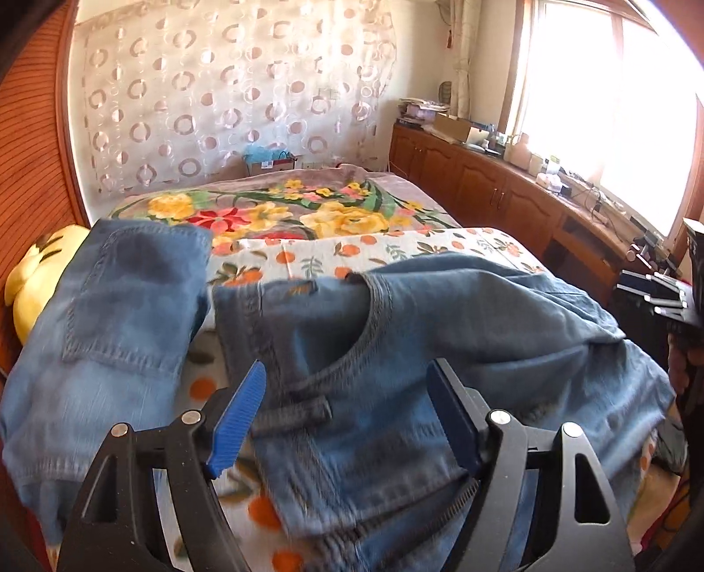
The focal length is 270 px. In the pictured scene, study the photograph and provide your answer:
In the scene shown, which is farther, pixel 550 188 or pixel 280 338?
pixel 550 188

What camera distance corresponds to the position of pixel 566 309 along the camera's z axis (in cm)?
17.6

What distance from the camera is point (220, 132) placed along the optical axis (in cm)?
138.5

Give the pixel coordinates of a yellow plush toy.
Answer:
(31, 282)

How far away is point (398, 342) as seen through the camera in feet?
0.57

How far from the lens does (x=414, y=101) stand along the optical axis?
158.2 centimetres

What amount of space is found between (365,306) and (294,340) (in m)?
0.05

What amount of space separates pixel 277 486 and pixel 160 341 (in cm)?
11.6

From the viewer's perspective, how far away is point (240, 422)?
0.275 ft

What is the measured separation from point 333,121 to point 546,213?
148.2 centimetres

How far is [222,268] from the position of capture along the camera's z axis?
0.27 meters

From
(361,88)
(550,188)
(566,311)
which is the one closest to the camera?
(566,311)

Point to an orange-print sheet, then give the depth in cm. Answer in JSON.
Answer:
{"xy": [396, 251], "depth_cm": 32.1}

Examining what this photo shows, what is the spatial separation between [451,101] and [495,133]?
0.44 metres

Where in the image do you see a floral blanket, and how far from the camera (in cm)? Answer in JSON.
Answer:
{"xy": [286, 207], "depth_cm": 90.8}

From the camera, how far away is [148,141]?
1173mm

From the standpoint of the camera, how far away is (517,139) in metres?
1.25

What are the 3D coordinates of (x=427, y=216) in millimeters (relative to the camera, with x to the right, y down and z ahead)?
(331, -324, 1030)

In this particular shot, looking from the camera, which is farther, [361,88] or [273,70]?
[361,88]

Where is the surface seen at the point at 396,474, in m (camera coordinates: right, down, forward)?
(0.030, 0.103, 0.132)
